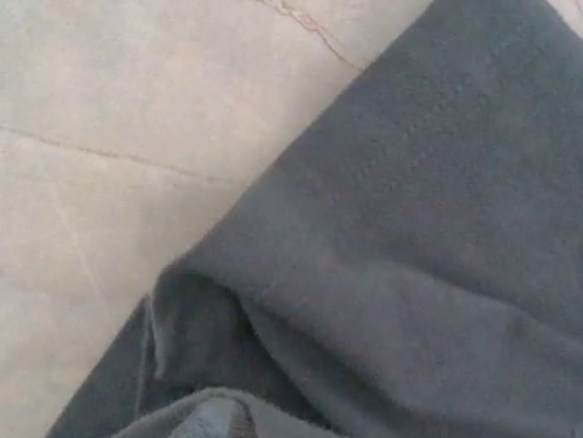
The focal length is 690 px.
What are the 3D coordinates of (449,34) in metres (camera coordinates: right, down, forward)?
(0.036, -0.042, 0.161)

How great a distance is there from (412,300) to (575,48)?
71 mm

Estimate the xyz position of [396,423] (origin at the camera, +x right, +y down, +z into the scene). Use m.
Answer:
(0.024, 0.047, 0.155)

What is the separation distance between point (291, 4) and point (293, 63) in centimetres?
1.3

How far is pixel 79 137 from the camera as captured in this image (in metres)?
0.155

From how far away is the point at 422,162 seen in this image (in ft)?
0.523

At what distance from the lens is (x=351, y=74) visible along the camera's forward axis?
0.531 ft

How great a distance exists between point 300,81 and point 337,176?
23 mm

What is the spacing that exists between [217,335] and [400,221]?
4.9 centimetres

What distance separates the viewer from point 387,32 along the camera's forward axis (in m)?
0.163

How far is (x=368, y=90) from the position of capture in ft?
0.524

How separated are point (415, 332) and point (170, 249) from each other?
59 mm

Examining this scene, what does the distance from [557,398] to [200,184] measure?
98mm

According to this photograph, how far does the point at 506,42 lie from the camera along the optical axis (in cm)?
16.2

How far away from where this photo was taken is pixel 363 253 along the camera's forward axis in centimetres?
15.6

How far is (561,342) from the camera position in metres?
0.160

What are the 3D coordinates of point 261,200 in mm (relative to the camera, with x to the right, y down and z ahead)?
(-7, -4, 155)

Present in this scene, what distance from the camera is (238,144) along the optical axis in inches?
6.24
